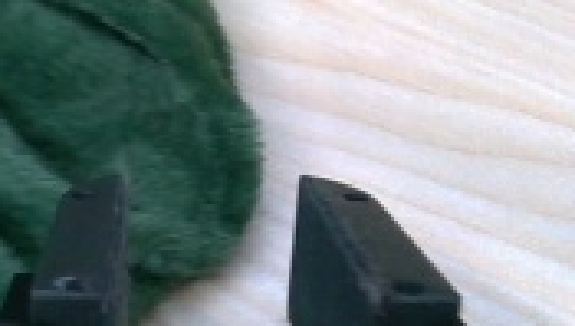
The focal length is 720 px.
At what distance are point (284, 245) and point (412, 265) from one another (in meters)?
0.086

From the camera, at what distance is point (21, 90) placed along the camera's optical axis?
14.5 centimetres

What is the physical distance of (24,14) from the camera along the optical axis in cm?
15.1

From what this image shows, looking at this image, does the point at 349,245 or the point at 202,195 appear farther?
the point at 202,195

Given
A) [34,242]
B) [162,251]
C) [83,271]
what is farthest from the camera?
[162,251]

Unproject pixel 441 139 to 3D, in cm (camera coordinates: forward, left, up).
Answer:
(18.2, -3.6, 0.5)

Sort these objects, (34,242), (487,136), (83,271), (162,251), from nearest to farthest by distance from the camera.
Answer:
(83,271) < (34,242) < (162,251) < (487,136)

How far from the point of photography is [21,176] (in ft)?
0.401

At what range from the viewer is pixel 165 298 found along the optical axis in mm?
157

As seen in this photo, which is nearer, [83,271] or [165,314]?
[83,271]

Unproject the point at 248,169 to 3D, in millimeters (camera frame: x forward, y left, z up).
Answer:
(150, 9, -1)

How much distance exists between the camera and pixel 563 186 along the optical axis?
0.179 metres

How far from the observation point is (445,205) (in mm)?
174

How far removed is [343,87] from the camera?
0.187 meters

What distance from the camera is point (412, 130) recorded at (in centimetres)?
18.3

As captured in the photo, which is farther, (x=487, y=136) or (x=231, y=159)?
(x=487, y=136)

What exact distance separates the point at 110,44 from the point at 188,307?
2.37 inches

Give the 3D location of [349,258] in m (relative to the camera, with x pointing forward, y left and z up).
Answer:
(0.083, -0.007, -0.011)

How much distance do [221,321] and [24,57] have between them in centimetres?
7.2

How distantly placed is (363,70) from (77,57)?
0.075 m

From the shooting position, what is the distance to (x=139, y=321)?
152 millimetres

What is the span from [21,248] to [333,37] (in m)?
0.106
